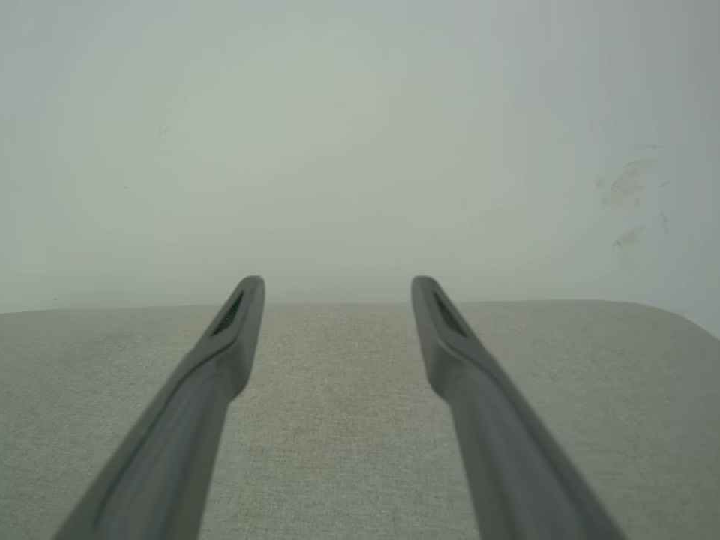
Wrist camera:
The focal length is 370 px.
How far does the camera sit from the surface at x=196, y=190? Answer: about 62.7cm
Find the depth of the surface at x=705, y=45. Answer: about 49.5cm
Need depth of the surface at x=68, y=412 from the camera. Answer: about 31.6cm
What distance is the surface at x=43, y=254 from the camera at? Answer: about 70.5cm
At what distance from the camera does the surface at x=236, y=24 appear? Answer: about 52.5cm
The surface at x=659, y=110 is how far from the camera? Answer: about 53.1cm
